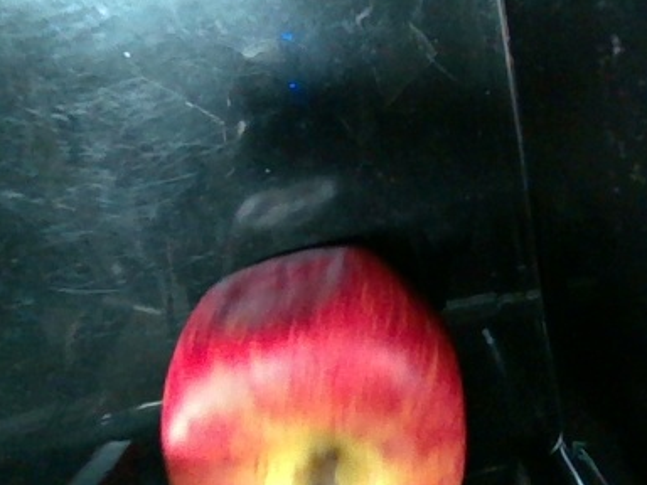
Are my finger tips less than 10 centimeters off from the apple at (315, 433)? yes
